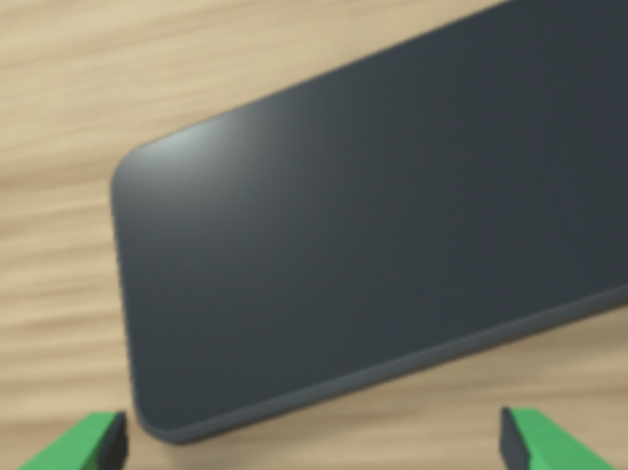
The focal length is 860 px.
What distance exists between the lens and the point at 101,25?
25.1cm

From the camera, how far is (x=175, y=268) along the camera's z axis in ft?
0.653

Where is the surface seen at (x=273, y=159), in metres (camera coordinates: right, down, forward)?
(-0.010, -0.018, 0.202)

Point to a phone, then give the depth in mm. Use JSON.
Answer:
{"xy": [489, 186], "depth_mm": 181}

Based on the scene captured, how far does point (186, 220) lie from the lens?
0.667 feet

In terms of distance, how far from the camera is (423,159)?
18.9 centimetres

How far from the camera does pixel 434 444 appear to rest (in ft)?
0.565

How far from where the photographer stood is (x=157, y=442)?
7.57 inches

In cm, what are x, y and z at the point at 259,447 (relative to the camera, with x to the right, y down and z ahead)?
(-1.2, 4.5, 18.4)

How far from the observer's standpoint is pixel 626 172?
0.172 metres

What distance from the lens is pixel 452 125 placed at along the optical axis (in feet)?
0.622
